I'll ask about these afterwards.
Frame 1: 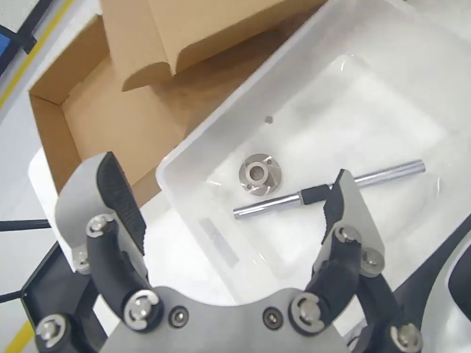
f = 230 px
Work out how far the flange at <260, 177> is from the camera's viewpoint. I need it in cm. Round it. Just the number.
29
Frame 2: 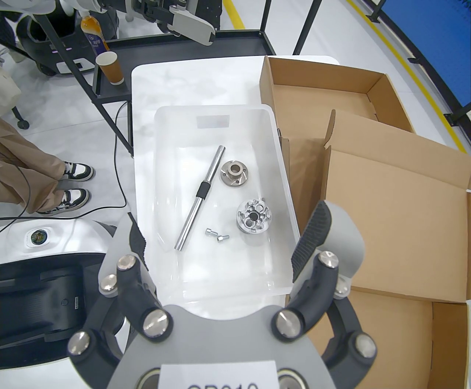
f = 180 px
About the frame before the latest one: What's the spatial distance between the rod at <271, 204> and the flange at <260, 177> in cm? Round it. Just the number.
4
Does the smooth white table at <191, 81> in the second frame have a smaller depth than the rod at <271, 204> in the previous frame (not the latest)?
no
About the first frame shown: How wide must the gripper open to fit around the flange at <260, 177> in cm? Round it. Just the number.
6
